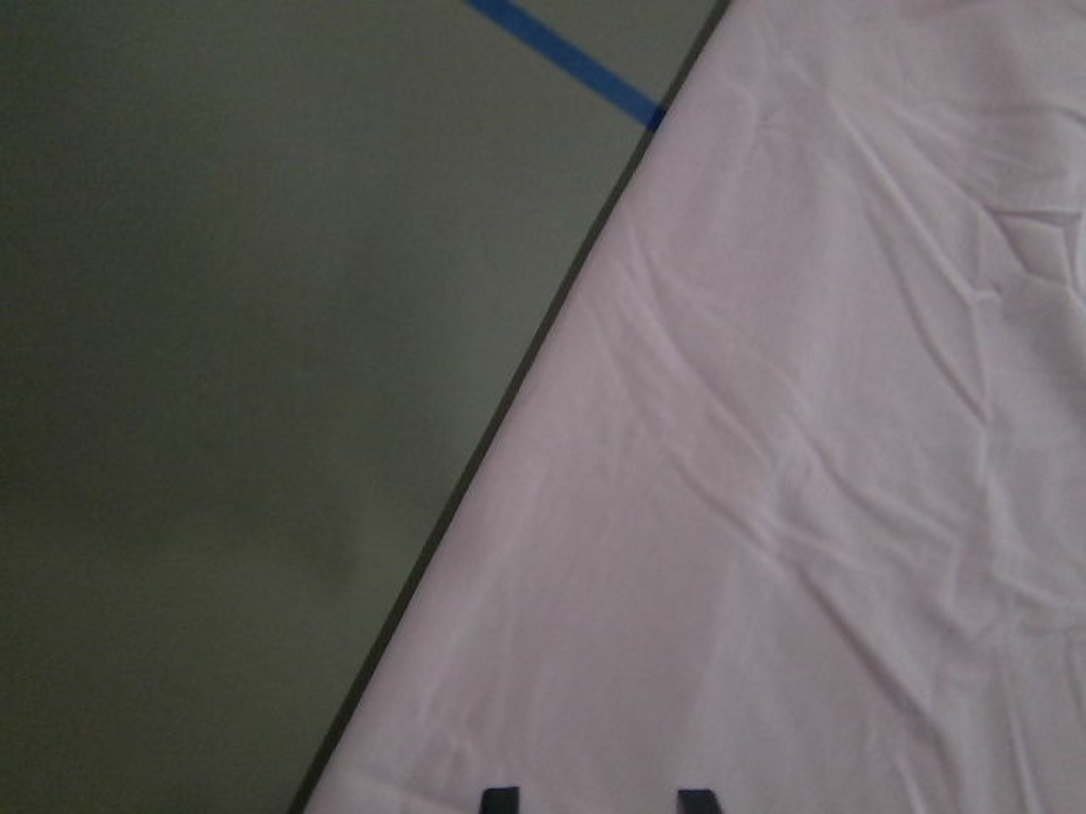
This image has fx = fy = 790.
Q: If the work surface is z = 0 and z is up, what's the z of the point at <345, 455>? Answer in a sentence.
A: Relative to the work surface, the height of the point at <345, 455> is 0.0 centimeters.
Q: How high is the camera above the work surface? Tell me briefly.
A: The lens's height over the work surface is 23.3 centimeters.
